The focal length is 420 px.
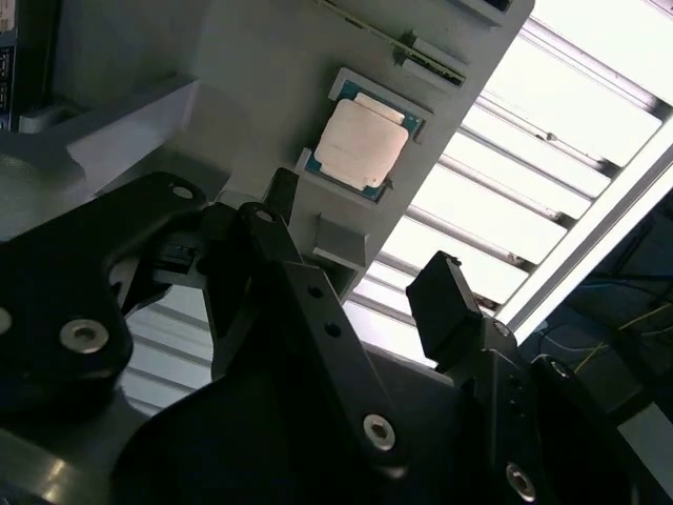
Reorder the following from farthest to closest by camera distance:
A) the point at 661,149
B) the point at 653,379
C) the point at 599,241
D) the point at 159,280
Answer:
the point at 653,379 → the point at 599,241 → the point at 661,149 → the point at 159,280

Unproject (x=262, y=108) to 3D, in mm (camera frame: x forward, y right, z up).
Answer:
(236, -41, 81)

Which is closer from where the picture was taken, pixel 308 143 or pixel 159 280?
pixel 159 280

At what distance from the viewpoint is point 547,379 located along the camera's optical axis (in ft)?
0.335

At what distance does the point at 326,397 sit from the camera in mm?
64

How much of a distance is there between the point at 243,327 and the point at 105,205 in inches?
1.55

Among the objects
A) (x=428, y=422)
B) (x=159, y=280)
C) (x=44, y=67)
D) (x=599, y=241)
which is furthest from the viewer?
(x=599, y=241)

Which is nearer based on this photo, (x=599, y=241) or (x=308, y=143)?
(x=308, y=143)

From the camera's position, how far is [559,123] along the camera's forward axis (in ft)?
0.797

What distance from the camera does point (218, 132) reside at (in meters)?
0.244

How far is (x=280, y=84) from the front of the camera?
9.03 inches

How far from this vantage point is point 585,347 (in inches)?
55.31

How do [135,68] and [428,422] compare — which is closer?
[428,422]

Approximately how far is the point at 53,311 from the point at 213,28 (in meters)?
0.201

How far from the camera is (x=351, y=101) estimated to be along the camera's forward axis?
218mm

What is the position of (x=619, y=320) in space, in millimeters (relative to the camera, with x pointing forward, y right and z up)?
(1331, 921, -226)

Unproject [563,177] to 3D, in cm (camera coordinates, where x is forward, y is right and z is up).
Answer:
(25.9, 14.3, 4.6)

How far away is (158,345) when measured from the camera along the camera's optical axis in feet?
1.124

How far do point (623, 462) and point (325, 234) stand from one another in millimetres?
191

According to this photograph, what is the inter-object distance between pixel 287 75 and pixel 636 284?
4.578 ft

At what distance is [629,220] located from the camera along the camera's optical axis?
0.885 feet

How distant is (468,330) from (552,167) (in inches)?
7.12
